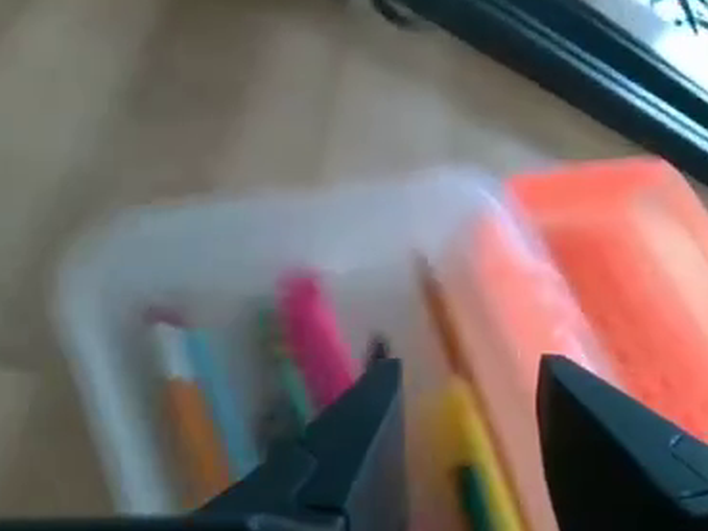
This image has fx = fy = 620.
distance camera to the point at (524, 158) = 11.2 inches
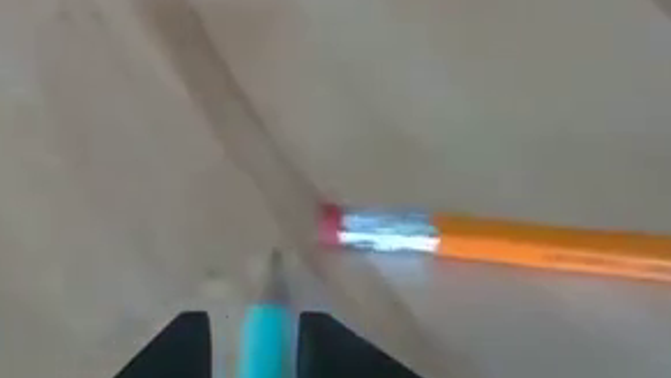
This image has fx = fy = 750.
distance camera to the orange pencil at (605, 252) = 5.5 inches
